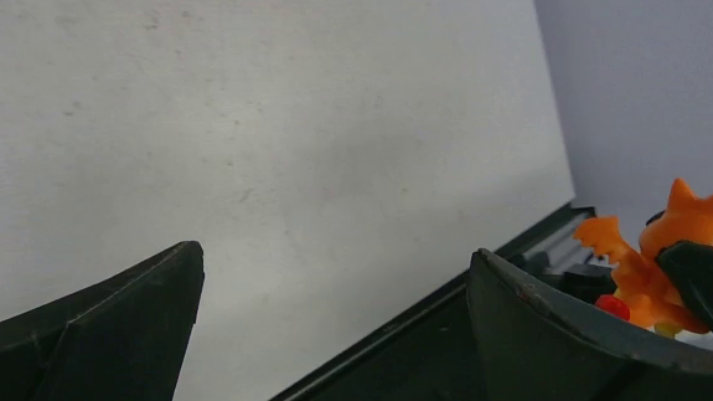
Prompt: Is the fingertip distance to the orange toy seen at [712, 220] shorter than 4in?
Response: No

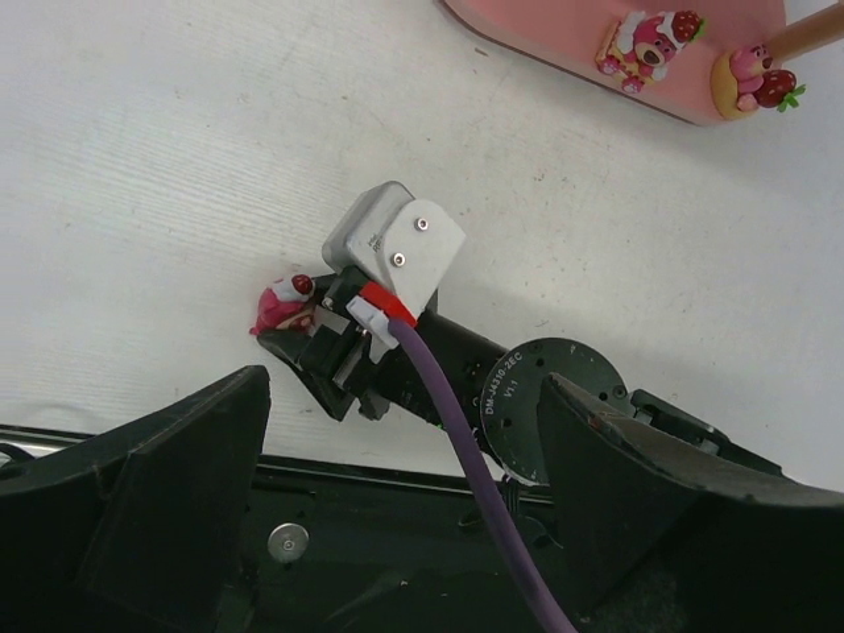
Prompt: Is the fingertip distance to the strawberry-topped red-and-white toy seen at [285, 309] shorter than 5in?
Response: No

